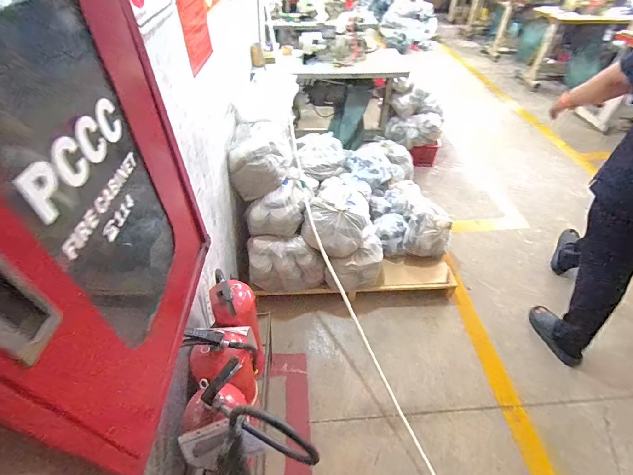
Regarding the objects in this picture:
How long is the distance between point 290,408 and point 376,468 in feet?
1.337

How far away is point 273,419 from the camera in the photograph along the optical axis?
60.5 cm

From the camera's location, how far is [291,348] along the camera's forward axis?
1.616 metres

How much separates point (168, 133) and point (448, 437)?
60.20 inches

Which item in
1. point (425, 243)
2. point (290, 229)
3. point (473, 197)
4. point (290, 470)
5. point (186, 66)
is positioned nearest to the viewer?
point (186, 66)

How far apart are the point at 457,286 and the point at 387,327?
46.9cm

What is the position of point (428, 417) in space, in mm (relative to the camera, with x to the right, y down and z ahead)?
(482, 769, 1407)

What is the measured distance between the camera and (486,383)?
4.894 ft

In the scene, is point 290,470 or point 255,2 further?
point 255,2

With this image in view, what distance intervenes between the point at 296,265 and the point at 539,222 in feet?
6.071

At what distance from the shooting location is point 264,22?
230.0cm

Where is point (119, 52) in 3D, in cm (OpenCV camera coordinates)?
(-21.7, -20.4, 36.2)

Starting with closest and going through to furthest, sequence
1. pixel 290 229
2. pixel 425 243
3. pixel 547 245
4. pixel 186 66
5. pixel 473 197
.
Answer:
pixel 186 66 → pixel 290 229 → pixel 425 243 → pixel 547 245 → pixel 473 197

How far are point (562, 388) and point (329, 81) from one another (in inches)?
94.64

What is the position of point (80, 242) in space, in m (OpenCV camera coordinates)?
(-0.214, 0.004, 0.299)

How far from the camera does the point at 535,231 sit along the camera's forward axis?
229.6 centimetres

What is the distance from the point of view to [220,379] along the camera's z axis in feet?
2.484

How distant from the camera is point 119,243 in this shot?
14.20 inches

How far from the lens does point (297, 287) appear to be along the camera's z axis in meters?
1.701

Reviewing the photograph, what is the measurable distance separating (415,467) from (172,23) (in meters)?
1.744

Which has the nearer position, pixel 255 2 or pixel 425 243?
pixel 425 243

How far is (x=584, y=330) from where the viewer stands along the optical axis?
1.523 meters

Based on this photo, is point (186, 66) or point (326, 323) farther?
point (326, 323)
